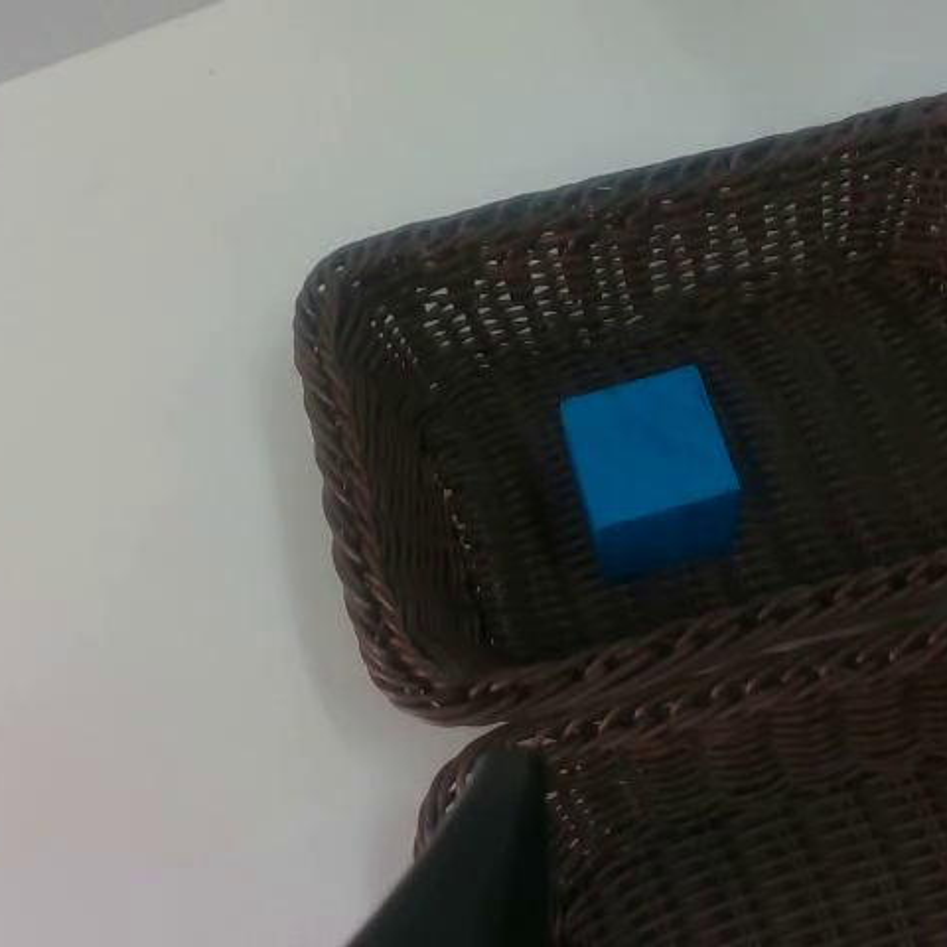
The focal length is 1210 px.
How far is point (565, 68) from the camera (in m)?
0.575
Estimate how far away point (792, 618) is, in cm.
36.9
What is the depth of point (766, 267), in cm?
48.5
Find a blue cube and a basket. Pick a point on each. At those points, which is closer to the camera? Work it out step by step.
Blue cube: at (657, 478), depth ~ 39.4 cm
Basket: at (942, 354), depth ~ 47.7 cm
Depths: 39.4 < 47.7
Answer: blue cube
